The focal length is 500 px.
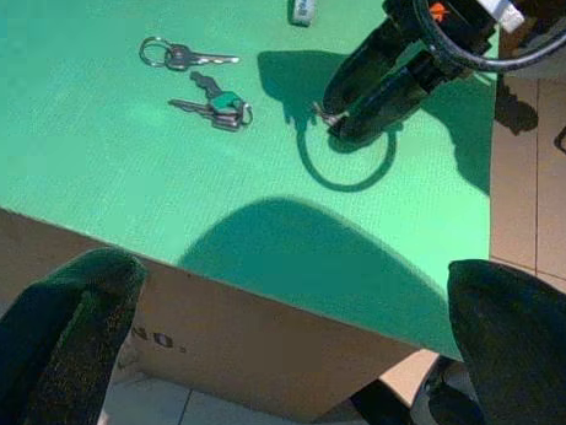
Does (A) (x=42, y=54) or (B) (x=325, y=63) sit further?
(B) (x=325, y=63)

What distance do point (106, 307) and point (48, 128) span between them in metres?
0.256

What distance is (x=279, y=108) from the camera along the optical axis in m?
0.345

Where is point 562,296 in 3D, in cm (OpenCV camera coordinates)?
(4.3, 1.3, 7.9)

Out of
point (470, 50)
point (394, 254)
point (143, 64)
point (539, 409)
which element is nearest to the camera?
point (539, 409)

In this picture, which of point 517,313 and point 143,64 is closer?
point 517,313

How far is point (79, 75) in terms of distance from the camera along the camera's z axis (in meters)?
0.325

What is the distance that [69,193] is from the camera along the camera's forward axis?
27.9cm

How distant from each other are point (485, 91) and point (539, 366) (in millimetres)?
364

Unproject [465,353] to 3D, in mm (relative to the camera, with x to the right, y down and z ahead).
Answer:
(35, 27, 98)

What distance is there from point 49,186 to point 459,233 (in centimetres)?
25.2

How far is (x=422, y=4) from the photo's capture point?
227mm

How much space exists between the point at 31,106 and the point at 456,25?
0.252 m

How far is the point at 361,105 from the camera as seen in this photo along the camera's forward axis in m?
0.321

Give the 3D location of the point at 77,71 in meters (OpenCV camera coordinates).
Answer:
(-0.137, -0.093, 0.327)

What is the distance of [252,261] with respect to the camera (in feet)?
0.928

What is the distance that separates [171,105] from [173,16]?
0.288 ft

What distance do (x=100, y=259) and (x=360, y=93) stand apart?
10.62 inches

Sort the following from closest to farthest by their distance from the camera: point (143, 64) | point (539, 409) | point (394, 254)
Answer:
point (539, 409) → point (394, 254) → point (143, 64)

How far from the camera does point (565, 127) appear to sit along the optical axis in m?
1.216

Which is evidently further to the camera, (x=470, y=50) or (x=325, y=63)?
(x=325, y=63)

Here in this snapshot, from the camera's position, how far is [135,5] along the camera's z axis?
371 millimetres

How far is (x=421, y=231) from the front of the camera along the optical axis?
318mm
